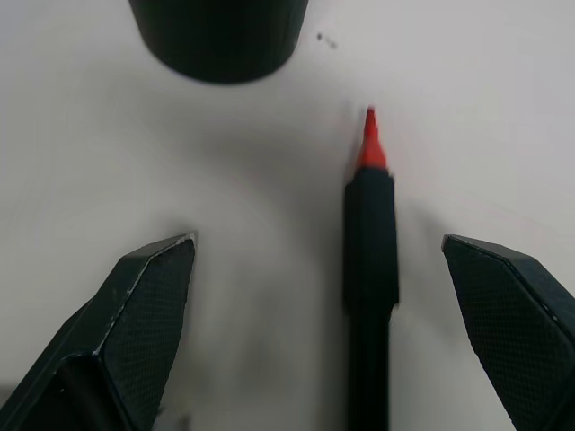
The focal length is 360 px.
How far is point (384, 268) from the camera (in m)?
0.109
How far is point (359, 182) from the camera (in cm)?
12.1
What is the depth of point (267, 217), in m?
0.116
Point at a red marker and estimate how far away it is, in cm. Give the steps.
Location: (370, 235)
Endpoints: (343, 268), (397, 268)
Size in pixels = 397 - 343 = 54 px
Physical size ≈ 1.7 cm
Distance = focal length · physical size / size in pixels = 360 · 1.7 / 54 = 11.3 cm
